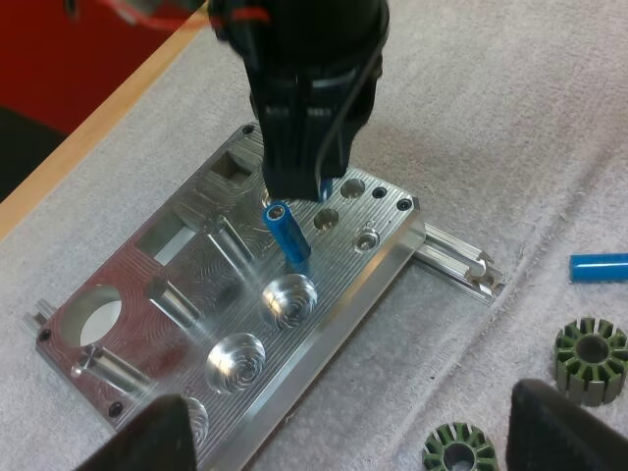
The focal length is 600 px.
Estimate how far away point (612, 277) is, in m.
0.395
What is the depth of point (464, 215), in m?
0.462
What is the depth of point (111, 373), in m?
0.374
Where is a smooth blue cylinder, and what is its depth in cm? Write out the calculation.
Location: (596, 267)
Edges: (599, 254), (599, 282)
Size in pixels = 282 − 254 = 28 px
Physical size ≈ 1.8 cm
Depth = focal length × physical size ÷ size in pixels = 600 × 1.8 ÷ 28 = 38.6 cm
